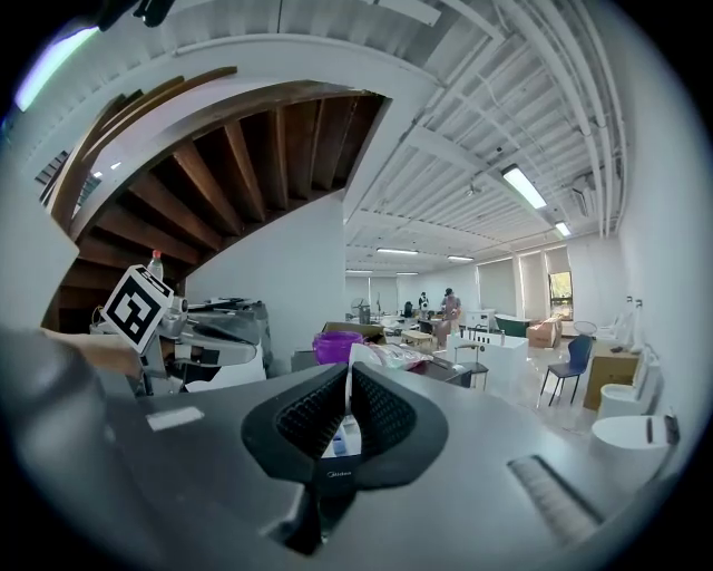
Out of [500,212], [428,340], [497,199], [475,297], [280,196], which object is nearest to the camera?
[280,196]

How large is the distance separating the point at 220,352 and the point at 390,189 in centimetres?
241.9

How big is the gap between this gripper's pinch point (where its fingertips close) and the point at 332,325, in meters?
1.273

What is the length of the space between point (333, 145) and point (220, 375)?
1605 mm

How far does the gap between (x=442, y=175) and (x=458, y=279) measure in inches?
158.07

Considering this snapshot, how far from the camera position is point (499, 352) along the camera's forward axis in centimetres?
194.3

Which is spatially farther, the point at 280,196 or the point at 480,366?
the point at 480,366

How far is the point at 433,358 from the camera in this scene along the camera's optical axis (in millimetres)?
681

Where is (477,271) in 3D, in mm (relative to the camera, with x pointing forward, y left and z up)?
(4566, -3877, 243)

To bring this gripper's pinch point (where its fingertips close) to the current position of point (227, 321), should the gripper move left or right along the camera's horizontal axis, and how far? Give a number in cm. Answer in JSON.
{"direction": "left", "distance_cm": 42.7}

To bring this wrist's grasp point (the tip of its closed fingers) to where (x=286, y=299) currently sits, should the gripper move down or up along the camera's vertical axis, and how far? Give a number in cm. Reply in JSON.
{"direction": "down", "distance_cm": 15.5}

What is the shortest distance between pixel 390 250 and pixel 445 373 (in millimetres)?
3708

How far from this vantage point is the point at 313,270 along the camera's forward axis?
179.7 cm

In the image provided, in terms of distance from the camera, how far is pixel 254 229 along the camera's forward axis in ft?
5.077

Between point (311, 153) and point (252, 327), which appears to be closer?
point (252, 327)

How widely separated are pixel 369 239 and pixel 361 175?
2443mm

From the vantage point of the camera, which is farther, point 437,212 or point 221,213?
point 437,212

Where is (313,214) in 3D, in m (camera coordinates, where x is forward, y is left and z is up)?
(1.816, 0.452, 0.735)

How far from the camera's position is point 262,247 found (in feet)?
5.225

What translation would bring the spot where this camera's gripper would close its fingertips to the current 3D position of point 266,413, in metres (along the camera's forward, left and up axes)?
(-0.062, 0.023, 0.007)

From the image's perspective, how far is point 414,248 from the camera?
4446mm

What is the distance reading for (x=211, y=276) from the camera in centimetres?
138.8

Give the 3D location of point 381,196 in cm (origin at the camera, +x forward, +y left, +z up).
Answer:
(227.7, -40.8, 119.5)

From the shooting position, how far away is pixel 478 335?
100.25 inches

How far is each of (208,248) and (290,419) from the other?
191.2 cm

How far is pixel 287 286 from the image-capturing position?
1.677 meters

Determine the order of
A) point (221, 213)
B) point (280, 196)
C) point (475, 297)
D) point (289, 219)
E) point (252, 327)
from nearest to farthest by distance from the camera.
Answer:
point (252, 327) → point (221, 213) → point (280, 196) → point (289, 219) → point (475, 297)
